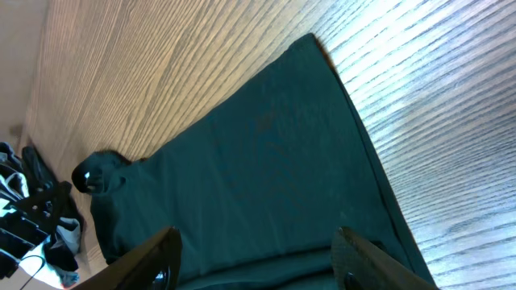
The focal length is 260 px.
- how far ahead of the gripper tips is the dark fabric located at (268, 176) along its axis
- ~6.5 inches
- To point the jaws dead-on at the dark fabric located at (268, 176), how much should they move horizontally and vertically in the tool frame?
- 0.5 inches to the right; 3.0 inches down
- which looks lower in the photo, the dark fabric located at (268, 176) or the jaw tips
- the jaw tips
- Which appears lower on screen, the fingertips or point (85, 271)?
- point (85, 271)
